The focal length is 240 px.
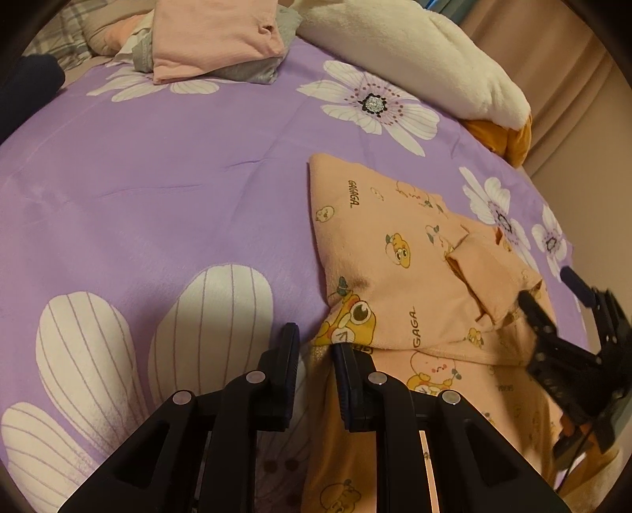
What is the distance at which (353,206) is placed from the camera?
152 millimetres

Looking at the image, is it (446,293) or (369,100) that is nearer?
(446,293)

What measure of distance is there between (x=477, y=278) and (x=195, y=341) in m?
0.21

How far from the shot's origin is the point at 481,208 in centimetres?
30.5

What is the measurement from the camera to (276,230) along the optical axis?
5.54 inches

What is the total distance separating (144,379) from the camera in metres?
0.08

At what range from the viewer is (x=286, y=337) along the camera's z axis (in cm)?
10.2

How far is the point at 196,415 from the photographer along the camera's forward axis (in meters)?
0.06

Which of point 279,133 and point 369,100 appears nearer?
point 279,133

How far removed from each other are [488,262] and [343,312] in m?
0.15

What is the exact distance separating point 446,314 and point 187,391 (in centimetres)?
15.5

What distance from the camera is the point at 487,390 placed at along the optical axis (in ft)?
0.44

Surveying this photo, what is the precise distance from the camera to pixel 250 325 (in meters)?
0.11

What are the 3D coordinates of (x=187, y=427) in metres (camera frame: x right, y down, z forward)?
(-0.037, 0.045, 0.053)

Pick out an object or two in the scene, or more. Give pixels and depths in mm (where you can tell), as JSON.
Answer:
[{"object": "dark garment", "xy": [28, 87]}, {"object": "purple flowered bedspread", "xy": [158, 190], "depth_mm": 124}]

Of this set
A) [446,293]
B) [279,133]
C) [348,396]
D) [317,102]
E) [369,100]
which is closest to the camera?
[348,396]

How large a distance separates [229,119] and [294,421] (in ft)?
0.80

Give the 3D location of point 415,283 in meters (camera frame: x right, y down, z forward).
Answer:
(0.062, 0.007, 0.143)
